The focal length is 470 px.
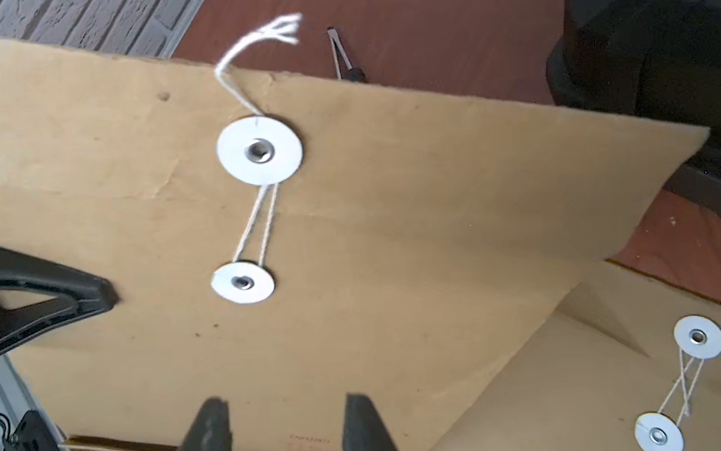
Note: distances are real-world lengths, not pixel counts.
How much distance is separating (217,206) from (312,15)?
46.5cm

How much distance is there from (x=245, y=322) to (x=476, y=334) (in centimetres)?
9.5

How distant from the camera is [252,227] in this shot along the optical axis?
6.16 inches

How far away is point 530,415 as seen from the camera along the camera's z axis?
371 mm

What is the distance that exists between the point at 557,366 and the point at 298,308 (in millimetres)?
245

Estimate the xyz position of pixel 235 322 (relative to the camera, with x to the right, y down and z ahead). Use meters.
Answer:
(-0.054, 0.038, 0.202)

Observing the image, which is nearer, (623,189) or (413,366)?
(623,189)

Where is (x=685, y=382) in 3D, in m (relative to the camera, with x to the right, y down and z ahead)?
(0.197, 0.087, 0.345)

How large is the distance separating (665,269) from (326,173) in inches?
12.31

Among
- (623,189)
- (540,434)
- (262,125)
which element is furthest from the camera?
(540,434)

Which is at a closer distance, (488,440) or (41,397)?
(41,397)

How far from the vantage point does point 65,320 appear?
0.188 m

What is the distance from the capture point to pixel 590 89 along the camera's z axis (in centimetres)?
29.1

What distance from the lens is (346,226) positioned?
0.158 metres

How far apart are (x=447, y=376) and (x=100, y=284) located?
0.517ft

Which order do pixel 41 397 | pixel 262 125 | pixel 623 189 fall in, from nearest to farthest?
pixel 262 125, pixel 623 189, pixel 41 397

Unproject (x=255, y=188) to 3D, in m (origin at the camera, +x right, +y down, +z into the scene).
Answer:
(-0.033, -0.011, 0.143)

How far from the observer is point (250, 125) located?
124 mm

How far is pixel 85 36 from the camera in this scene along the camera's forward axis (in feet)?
1.943

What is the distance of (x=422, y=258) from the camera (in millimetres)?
171

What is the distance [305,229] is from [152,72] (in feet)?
0.224

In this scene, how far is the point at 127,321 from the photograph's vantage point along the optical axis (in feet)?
0.661

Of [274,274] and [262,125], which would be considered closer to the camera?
[262,125]
